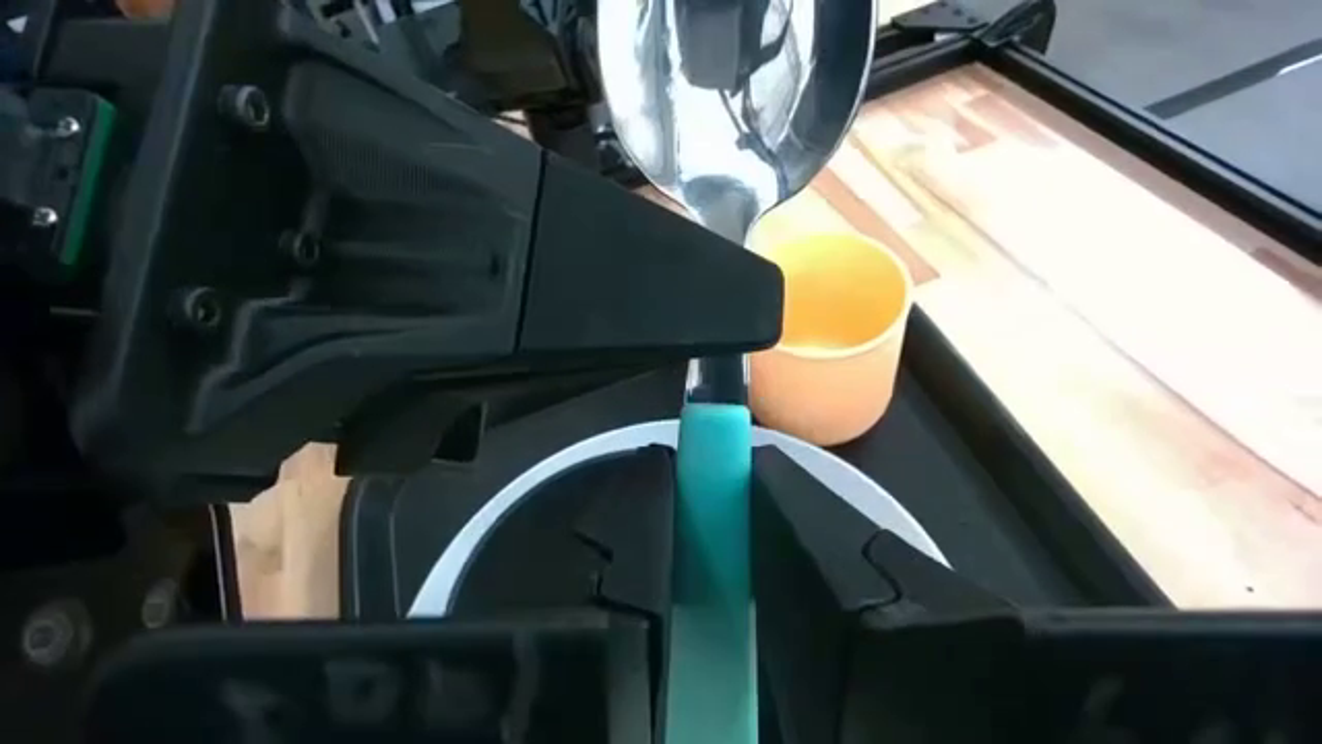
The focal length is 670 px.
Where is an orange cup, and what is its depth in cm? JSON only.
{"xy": [819, 379], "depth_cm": 31.6}
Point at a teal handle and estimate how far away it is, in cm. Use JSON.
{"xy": [713, 631], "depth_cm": 9.2}
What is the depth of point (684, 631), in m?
0.09
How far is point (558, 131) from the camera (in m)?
0.50
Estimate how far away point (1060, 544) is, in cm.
31.5
